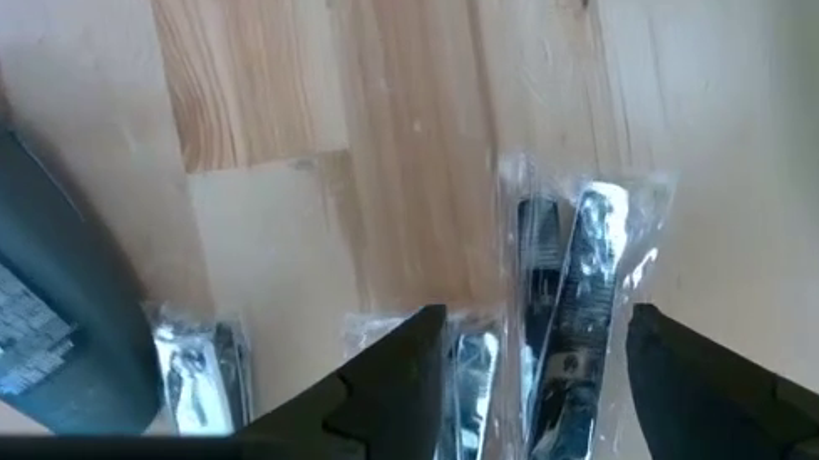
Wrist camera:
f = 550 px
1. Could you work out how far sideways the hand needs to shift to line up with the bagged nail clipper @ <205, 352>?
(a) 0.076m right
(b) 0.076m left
b
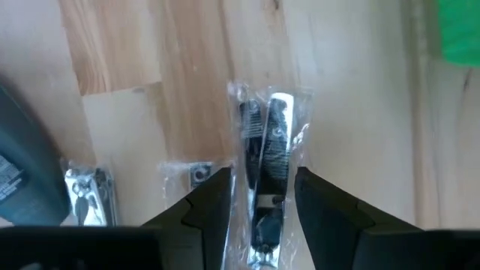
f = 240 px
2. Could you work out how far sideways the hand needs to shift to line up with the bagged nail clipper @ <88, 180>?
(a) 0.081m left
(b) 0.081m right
a
